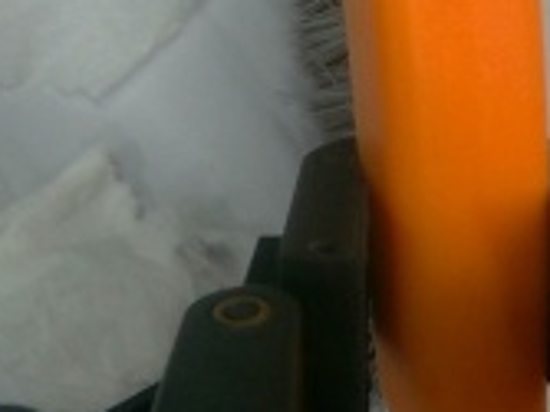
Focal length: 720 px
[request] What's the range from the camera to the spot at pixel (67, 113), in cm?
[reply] 15.4 centimetres.
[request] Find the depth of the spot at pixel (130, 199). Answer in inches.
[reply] 6.0 inches.
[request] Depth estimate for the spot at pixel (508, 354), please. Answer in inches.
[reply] 3.5 inches.
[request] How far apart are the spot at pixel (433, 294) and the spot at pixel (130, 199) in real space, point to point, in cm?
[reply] 8.2 centimetres.
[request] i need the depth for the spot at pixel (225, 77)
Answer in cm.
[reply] 15.5 centimetres.
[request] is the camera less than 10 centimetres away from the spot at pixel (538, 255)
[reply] Yes.
